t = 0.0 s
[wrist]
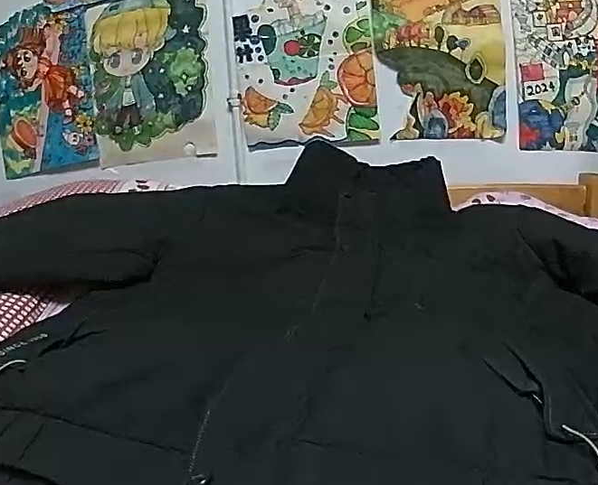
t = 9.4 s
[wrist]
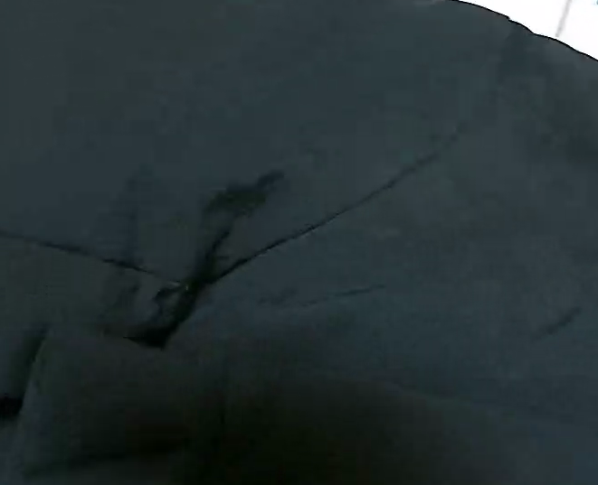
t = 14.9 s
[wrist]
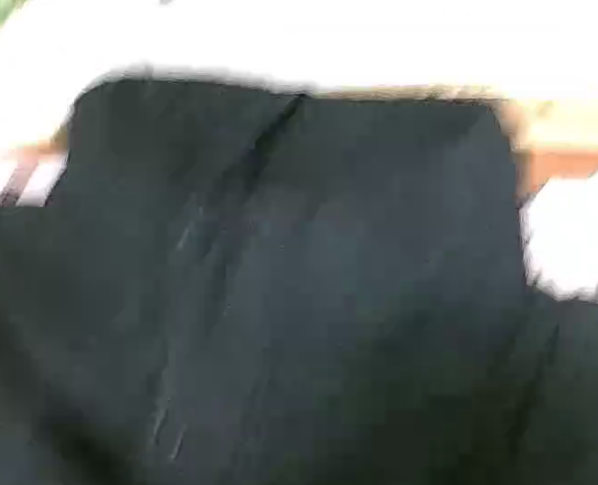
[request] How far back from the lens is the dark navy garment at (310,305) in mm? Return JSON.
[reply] {"estimate_mm": 245}
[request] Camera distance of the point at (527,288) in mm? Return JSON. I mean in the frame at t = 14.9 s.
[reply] {"estimate_mm": 226}
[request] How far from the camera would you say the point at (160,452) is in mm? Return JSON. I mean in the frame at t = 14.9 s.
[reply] {"estimate_mm": 232}
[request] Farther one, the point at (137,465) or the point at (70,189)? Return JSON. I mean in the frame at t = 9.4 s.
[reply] {"estimate": "point at (70,189)"}
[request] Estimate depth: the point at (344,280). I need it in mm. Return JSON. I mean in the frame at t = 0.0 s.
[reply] {"estimate_mm": 551}
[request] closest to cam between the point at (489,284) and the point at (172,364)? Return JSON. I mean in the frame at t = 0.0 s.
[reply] {"estimate": "point at (172,364)"}
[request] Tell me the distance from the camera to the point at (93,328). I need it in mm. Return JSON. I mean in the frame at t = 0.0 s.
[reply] {"estimate_mm": 432}
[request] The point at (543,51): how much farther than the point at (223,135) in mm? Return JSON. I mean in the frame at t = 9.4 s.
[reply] {"estimate_mm": 78}
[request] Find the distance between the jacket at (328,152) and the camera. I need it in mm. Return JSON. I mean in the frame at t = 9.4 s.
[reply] {"estimate_mm": 163}
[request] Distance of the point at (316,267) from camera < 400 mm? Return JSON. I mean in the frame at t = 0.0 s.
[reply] {"estimate": false}
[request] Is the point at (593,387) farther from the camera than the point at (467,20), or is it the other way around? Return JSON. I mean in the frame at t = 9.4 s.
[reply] {"estimate": "point at (467,20)"}
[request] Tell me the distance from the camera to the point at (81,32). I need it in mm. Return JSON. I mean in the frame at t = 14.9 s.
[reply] {"estimate_mm": 552}
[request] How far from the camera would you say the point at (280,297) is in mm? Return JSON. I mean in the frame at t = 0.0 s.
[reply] {"estimate_mm": 507}
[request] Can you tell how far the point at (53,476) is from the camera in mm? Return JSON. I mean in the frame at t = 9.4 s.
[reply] {"estimate_mm": 98}
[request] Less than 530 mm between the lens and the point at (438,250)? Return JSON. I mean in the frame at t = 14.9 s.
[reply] {"estimate": true}
